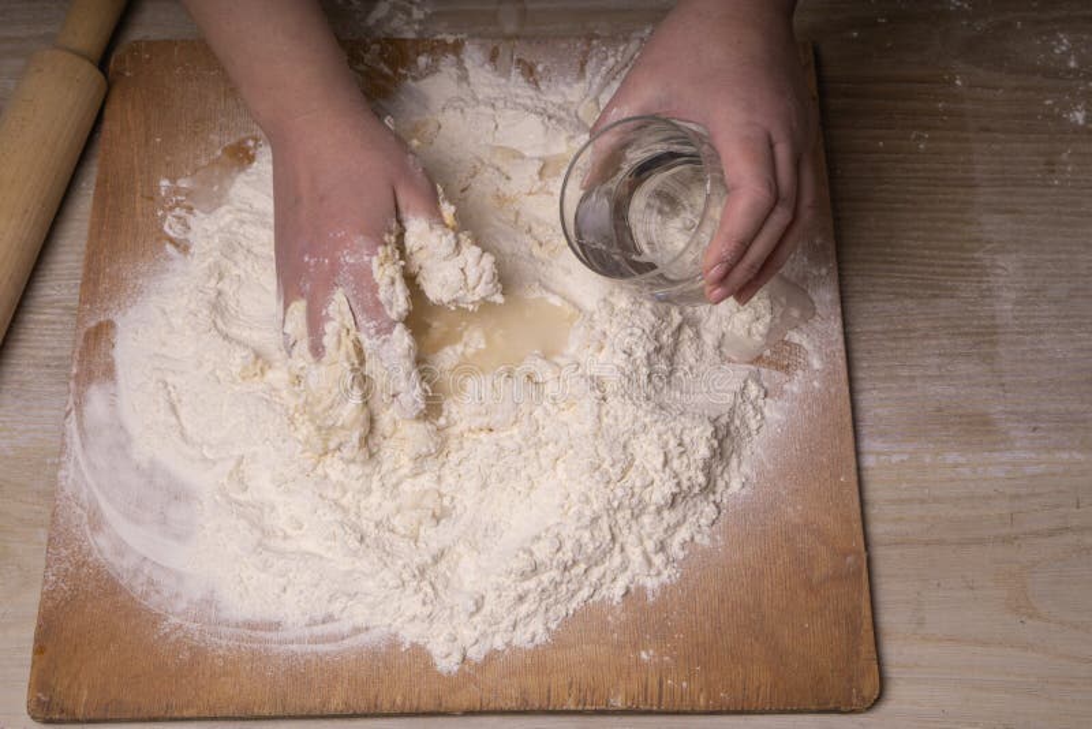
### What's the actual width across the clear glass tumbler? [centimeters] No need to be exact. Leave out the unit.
8

